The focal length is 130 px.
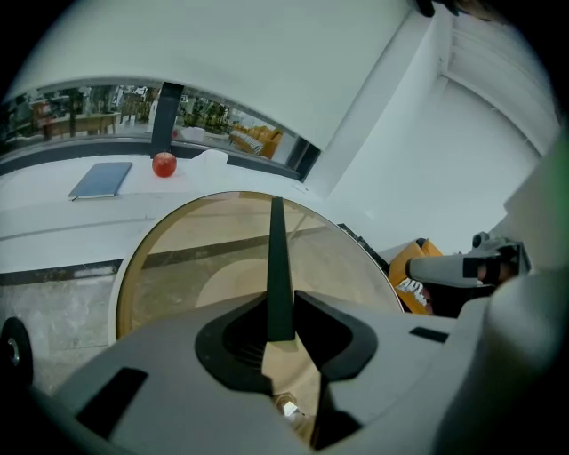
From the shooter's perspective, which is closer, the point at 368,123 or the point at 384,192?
the point at 368,123

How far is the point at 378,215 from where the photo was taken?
1496mm

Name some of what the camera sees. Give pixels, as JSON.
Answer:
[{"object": "blue book", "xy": [101, 179]}]

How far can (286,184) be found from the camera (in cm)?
82.1

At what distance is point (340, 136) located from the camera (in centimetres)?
75.8

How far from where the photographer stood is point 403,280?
85.5 centimetres

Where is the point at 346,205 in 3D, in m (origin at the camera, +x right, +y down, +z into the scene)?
(0.622, -0.221, 1.268)

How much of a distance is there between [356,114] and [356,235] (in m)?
1.457

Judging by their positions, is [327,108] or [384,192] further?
[384,192]

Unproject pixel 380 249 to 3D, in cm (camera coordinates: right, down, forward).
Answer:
(126.4, 28.3, 152.7)

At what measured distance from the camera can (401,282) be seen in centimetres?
86.4

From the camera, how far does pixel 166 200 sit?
31.1 cm

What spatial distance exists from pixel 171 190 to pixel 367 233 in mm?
1949

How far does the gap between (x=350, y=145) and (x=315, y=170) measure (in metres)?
0.301

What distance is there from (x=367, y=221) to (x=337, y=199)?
0.896 meters

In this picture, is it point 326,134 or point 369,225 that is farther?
point 369,225

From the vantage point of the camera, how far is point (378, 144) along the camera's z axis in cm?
78.1

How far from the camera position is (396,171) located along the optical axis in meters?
1.251
